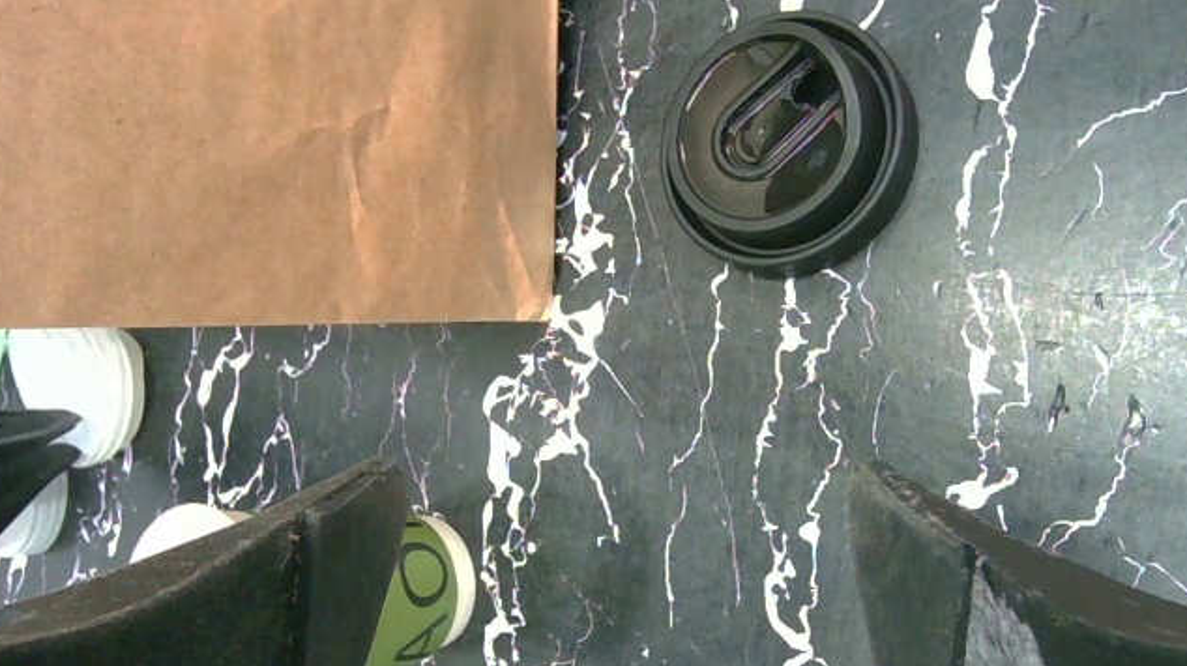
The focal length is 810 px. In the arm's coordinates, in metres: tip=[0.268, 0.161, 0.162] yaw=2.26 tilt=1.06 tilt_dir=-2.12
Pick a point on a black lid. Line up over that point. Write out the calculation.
Black lid: at (791, 120)
Spot straight below the gripper: (858, 465)
Gap right in the picture ~ -0.009 m
Gap up in the picture ~ 0.113 m
Picture right, in the arm's axes = (cos(yaw), sin(yaw)) = (cos(2.26), sin(2.26)) = (-0.636, 0.772)
Picture up, in the arm's axes = (-sin(yaw), cos(yaw)) = (-0.772, -0.636)
Move = gap right * picture right + gap up * picture up = -0.009 * (-0.636, 0.772) + 0.113 * (-0.772, -0.636) = (-0.082, -0.079) m
Goal = tip + move = (0.268, 0.161) + (-0.082, -0.079) = (0.186, 0.082) m
Length of the move = sqrt((-0.082)**2 + (-0.079)**2) = 0.114 m
Already lined up (within 0.02 m)? 0.114 >= 0.02, so no
